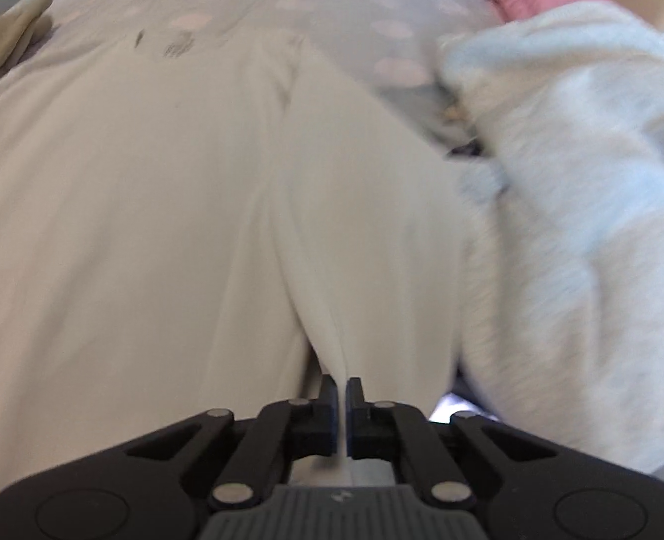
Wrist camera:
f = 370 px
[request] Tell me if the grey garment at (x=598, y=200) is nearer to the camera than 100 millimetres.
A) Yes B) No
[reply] B
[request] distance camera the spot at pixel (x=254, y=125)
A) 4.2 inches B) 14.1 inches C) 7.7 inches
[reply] B
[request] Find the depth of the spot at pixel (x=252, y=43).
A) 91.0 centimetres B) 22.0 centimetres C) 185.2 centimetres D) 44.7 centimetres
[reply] D
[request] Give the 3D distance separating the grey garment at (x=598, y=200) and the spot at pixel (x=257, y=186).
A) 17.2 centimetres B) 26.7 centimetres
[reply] B
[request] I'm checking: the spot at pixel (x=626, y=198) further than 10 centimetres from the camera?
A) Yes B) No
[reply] A
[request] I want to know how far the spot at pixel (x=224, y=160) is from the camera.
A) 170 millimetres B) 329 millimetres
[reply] B
